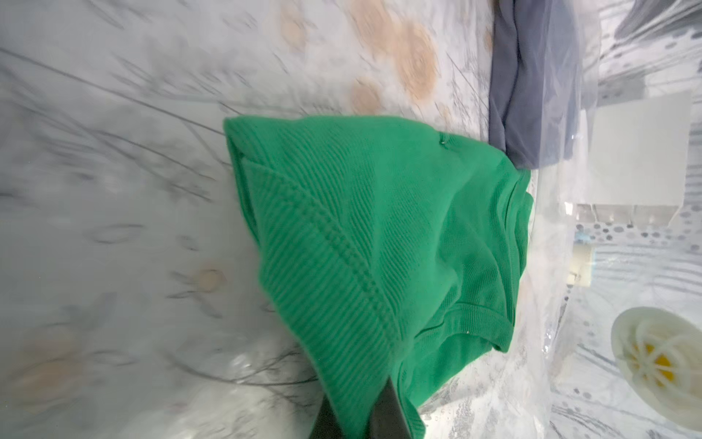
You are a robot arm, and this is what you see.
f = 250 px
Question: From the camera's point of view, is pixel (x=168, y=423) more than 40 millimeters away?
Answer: yes

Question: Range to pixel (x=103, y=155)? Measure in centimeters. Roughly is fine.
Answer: 7

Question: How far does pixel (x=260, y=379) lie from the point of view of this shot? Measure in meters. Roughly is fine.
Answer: 0.10

